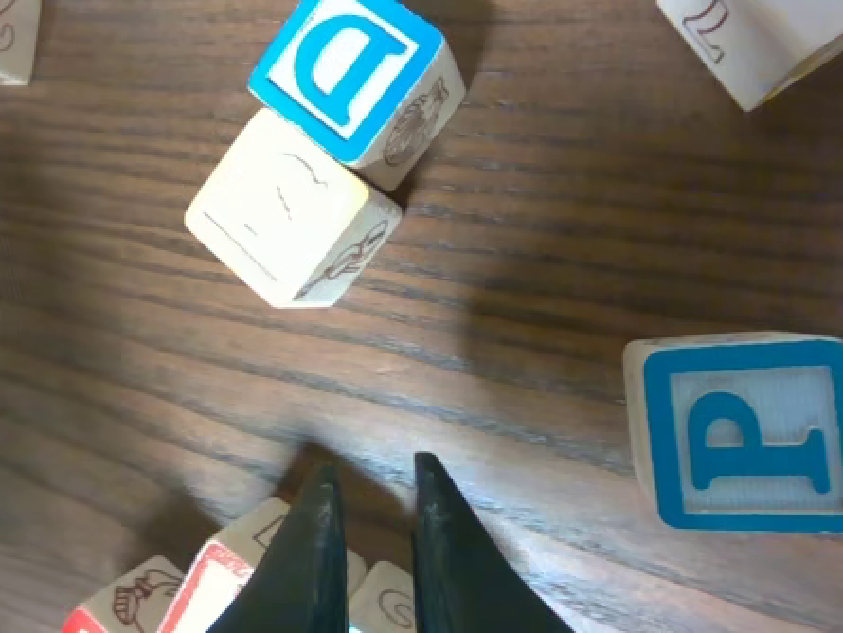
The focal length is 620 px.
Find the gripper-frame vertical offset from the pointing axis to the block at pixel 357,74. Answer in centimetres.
6.0 up

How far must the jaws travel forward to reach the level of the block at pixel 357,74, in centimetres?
5.2

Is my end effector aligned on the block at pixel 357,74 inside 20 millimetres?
No

